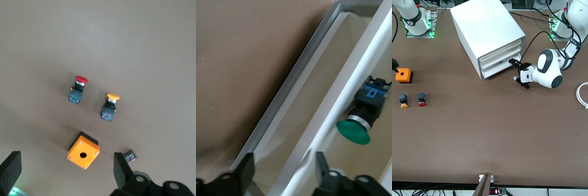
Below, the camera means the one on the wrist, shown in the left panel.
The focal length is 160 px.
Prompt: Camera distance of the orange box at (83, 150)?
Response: I'd estimate 477 millimetres.

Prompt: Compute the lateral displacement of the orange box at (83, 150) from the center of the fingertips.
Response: For the orange box at (83, 150): 27 millimetres to the right.

